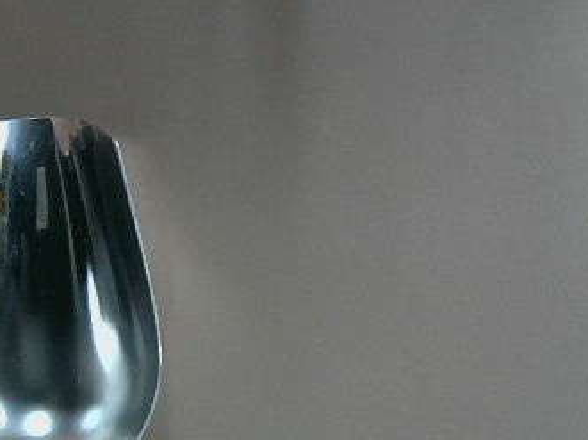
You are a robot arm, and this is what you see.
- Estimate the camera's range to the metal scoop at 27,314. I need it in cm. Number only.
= 31.3
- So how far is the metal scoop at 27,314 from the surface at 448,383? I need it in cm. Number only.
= 17.2
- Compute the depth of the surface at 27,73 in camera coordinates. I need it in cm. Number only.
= 33.6
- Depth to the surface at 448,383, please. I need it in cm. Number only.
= 34.5
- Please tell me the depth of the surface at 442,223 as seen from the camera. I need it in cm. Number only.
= 34.4
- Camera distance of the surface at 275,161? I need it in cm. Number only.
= 34.1
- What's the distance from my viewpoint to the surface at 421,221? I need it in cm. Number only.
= 34.4
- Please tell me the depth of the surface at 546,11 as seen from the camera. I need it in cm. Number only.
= 34.3
